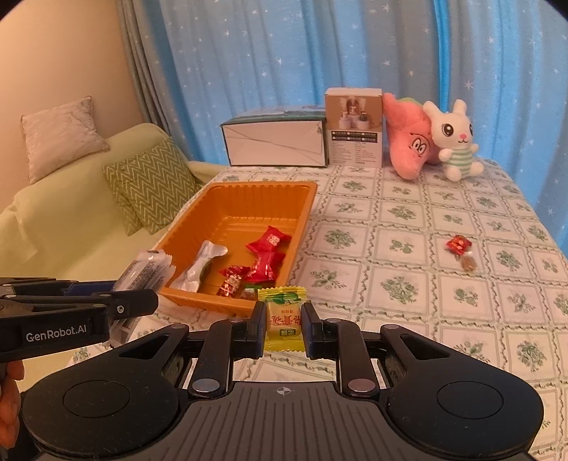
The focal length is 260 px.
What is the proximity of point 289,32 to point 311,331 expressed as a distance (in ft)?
3.297

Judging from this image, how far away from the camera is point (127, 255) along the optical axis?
1.038 metres

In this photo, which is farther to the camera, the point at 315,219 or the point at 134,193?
the point at 134,193

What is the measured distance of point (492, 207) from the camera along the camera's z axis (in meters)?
0.425

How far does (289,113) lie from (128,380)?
692 mm

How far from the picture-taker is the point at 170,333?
8.3cm

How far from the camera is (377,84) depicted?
0.715 m

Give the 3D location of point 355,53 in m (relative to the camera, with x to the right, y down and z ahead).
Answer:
(0.235, -0.621, 0.674)

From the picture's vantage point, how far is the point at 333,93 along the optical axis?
538 mm

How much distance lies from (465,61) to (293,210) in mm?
657

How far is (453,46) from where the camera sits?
0.458 meters

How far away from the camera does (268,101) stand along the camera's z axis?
0.959 metres

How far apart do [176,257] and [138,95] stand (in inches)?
58.56

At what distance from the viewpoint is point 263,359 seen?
28.9cm

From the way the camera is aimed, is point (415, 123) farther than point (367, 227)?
Yes

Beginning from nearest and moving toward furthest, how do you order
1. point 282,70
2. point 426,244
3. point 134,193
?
point 426,244 < point 282,70 < point 134,193

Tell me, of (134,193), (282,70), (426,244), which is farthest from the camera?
(134,193)

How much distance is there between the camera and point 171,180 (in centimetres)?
120.4

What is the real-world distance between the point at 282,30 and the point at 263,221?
29.94 inches

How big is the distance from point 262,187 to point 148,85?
129.9cm

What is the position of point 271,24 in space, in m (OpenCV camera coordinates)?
(-0.041, -0.796, 0.713)

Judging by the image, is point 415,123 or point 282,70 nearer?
point 415,123

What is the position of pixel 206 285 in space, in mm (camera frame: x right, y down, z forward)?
(-116, 62, 389)
